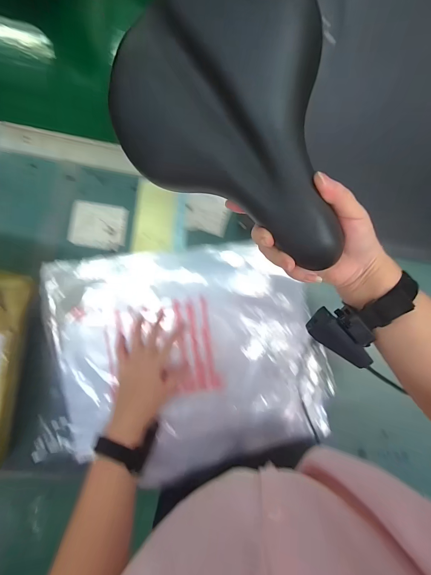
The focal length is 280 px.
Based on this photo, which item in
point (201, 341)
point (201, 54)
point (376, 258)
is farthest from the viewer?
point (201, 341)

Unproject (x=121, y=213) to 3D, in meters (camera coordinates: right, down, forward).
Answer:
(-0.150, -0.118, 0.448)

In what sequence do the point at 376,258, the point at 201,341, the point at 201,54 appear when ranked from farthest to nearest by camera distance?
the point at 201,341, the point at 376,258, the point at 201,54

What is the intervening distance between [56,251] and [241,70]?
1.199 ft

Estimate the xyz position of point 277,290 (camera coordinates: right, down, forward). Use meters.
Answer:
(0.100, 0.004, 0.452)

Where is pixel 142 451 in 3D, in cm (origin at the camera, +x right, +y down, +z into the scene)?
(-11.4, 25.6, 43.8)

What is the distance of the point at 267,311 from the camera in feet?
1.501

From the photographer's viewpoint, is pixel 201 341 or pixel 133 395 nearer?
pixel 133 395

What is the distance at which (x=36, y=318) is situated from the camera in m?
0.438

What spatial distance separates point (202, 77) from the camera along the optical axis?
21.7 cm

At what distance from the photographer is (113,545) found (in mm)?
336

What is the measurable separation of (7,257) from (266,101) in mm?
427

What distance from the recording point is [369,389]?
20.82 inches

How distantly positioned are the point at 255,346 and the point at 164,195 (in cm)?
28.5

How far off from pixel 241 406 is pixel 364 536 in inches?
11.42

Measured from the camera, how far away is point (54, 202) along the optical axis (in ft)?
1.428

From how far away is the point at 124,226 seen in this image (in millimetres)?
449

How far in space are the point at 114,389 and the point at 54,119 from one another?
576 millimetres

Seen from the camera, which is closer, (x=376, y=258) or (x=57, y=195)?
(x=376, y=258)

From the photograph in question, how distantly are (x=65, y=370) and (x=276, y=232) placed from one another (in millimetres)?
398

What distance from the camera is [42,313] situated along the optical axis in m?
0.436

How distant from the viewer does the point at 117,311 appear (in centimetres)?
45.2

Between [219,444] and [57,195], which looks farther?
[219,444]
